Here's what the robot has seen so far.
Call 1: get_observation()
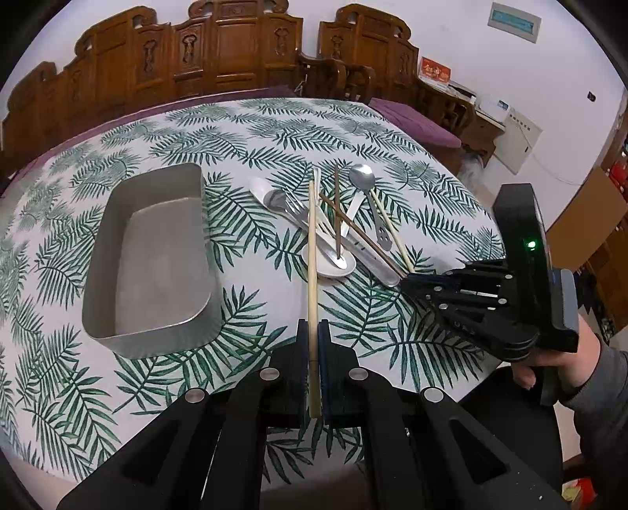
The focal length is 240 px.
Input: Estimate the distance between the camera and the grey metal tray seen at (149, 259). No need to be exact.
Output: 0.22 metres.
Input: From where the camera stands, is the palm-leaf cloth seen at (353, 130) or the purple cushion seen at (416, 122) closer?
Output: The palm-leaf cloth.
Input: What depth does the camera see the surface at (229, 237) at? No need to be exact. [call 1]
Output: 0.26 metres.
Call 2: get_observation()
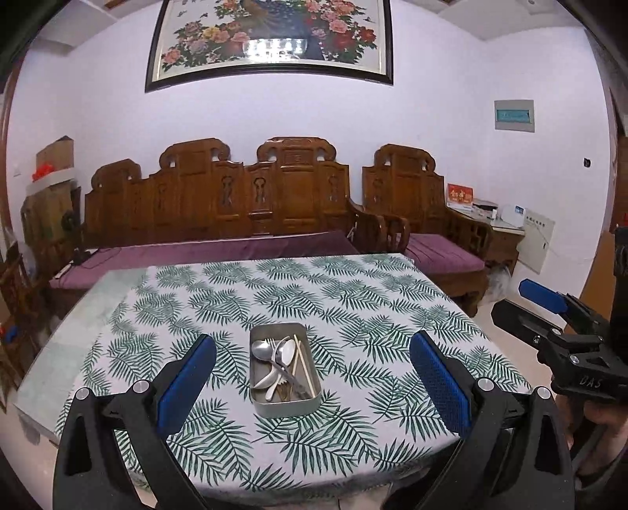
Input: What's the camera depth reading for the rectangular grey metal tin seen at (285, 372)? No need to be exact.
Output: 0.45 metres.
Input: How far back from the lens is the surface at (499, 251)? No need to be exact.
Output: 1.40 metres.
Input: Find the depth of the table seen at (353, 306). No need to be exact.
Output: 0.69 metres.
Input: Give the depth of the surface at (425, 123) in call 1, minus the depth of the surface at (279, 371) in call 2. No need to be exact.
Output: 0.54 metres.
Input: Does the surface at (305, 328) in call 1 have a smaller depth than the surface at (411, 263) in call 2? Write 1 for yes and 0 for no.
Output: 1
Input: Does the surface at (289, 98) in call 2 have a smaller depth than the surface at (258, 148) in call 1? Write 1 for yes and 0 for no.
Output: 0
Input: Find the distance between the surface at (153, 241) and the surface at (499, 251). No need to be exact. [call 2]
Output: 2.51 metres.
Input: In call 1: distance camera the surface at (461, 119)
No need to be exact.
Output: 0.97 metres.
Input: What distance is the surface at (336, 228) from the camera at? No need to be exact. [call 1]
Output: 0.27 metres.
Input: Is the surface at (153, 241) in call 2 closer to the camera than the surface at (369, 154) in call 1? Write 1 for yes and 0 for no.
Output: 0
